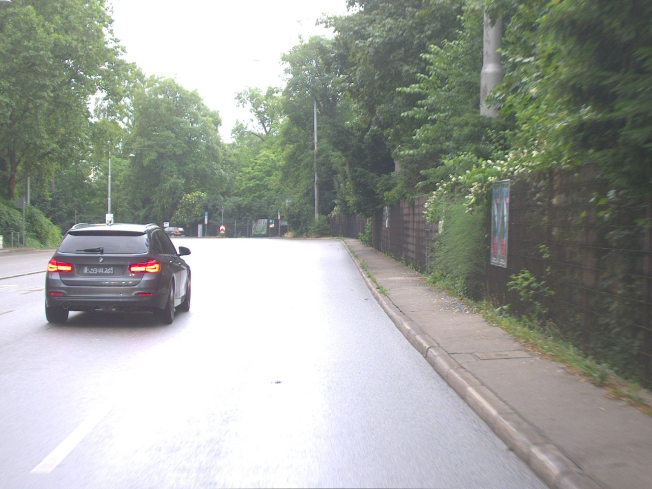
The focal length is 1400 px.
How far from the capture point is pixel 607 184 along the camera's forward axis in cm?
1325

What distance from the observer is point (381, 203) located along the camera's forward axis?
186 feet

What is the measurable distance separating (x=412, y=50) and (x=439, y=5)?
1510mm

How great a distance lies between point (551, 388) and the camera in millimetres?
11502

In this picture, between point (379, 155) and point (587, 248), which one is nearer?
point (587, 248)

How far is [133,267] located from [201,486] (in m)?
10.8

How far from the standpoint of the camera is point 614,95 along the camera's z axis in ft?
37.1

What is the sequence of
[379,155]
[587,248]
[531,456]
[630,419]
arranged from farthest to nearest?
[379,155]
[587,248]
[630,419]
[531,456]

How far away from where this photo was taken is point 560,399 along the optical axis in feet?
35.3

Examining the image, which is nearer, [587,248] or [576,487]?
[576,487]

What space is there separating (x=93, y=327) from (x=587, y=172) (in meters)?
7.58

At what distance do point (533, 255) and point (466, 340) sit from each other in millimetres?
2122

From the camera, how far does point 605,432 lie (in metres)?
9.19

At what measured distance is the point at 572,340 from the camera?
12708 mm

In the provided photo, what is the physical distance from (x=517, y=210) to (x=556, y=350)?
5.90m

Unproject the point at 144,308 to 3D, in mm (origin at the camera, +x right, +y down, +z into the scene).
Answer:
(-2428, 854, 18656)

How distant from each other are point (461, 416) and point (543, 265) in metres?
6.14

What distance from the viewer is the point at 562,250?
15.7 meters

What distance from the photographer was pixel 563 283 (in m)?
15.6

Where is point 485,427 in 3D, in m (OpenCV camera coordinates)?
(1.19, 1.35, 10.42)

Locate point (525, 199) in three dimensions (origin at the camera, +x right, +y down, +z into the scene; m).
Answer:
(2.65, -0.59, 18.56)

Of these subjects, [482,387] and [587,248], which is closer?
[482,387]

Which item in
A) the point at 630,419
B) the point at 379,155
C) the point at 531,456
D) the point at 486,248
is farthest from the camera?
the point at 379,155
